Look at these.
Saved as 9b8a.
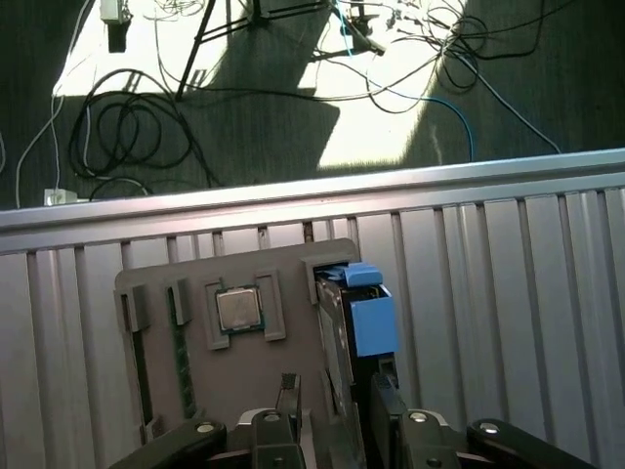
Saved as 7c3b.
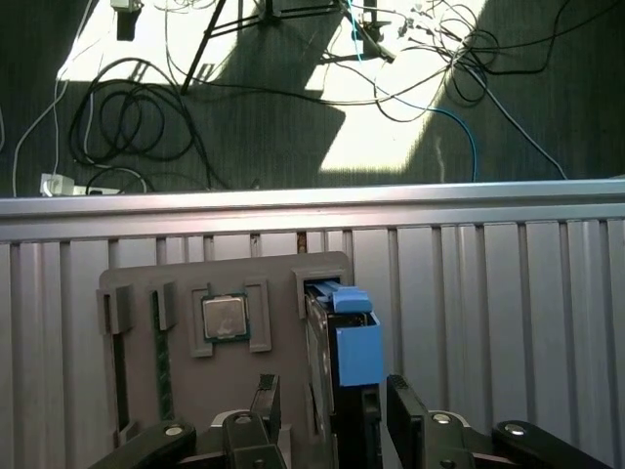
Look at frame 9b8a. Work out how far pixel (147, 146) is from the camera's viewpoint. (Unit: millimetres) About 1168mm
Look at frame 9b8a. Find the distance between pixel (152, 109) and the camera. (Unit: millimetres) About 1172mm
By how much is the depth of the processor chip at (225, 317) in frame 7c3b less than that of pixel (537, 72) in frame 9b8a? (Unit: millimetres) 920mm
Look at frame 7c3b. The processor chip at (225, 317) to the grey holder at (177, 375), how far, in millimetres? About 66mm
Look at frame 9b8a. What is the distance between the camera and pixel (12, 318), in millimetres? About 327mm
